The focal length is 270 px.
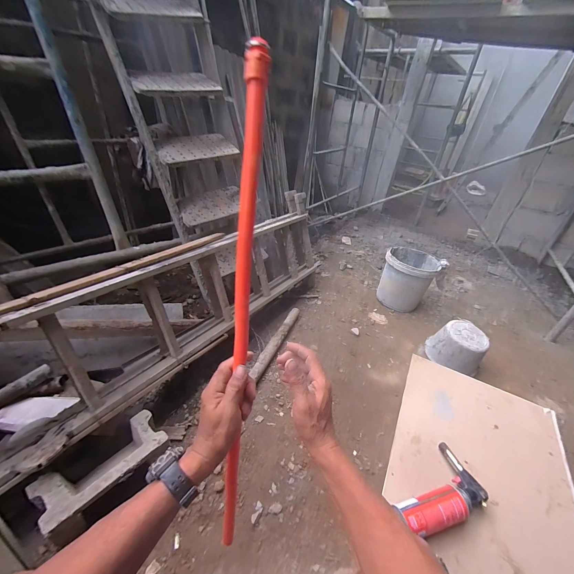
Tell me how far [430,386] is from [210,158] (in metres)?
1.318

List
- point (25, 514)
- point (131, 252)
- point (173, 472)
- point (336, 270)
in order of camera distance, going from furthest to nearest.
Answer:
point (336, 270) → point (131, 252) → point (25, 514) → point (173, 472)

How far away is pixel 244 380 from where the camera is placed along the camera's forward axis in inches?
15.50

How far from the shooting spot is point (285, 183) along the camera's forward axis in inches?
108.29

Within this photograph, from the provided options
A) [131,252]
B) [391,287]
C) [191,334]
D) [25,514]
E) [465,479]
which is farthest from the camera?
[391,287]

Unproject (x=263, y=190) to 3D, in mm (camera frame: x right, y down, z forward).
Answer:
(-196, -793, 2209)

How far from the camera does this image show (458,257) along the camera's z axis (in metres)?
2.384

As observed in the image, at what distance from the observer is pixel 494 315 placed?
5.622 feet

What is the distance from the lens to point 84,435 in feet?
2.418

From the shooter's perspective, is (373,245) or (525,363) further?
(373,245)

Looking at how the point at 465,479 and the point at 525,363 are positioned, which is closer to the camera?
the point at 465,479

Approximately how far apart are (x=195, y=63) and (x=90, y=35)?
41.8 centimetres

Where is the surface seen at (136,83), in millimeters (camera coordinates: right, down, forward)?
(-608, -820, 1084)

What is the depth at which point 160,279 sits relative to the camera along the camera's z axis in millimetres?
1743

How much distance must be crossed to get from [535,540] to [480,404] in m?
0.330

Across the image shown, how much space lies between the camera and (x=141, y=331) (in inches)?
43.51

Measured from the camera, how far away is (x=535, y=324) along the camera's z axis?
1723 millimetres

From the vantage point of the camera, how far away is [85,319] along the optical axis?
100.4 centimetres

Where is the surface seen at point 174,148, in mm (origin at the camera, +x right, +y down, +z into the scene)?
(-518, -638, 1240)

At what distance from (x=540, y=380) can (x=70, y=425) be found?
1896mm

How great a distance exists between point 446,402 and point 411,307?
2.795ft

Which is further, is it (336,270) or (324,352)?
(336,270)

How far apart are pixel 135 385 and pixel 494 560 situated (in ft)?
3.362
